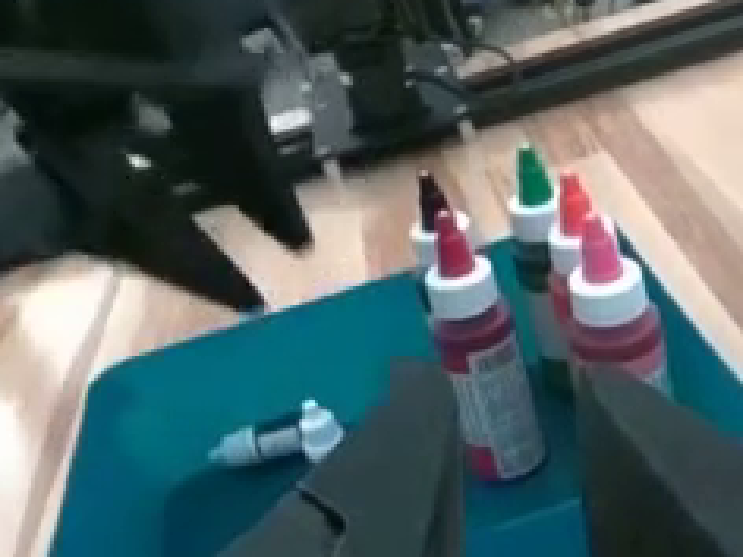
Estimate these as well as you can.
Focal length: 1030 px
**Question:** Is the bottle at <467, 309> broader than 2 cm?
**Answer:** Yes

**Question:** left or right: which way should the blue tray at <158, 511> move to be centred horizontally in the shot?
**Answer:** Right

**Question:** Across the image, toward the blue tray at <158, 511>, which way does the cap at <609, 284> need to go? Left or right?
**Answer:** Left

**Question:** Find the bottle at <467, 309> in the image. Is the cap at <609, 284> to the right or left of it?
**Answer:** Right

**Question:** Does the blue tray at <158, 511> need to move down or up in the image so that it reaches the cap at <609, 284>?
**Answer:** Up

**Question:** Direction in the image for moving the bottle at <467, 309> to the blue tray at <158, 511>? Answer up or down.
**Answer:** Down

